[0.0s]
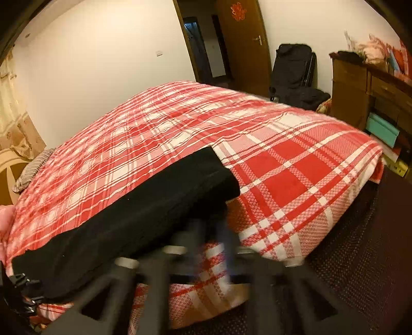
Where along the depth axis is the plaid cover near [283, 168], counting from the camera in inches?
~5.7 in.

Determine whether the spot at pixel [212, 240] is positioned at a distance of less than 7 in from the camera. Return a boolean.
True

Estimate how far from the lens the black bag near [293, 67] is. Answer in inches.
~51.1 in.

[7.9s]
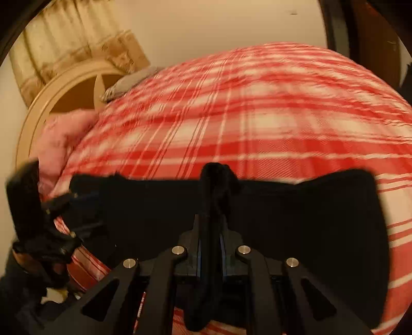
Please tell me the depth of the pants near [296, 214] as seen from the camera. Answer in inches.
~5.0 in.

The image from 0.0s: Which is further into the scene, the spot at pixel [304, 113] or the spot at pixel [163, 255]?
The spot at pixel [304, 113].

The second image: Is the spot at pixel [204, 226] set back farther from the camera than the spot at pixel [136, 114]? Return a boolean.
False

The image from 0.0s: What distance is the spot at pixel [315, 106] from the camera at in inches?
~45.3 in.

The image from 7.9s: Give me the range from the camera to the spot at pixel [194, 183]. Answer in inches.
~8.0 in.

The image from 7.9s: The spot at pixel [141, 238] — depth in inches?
~7.0 in.

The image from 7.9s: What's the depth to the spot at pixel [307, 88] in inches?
~11.3 in.

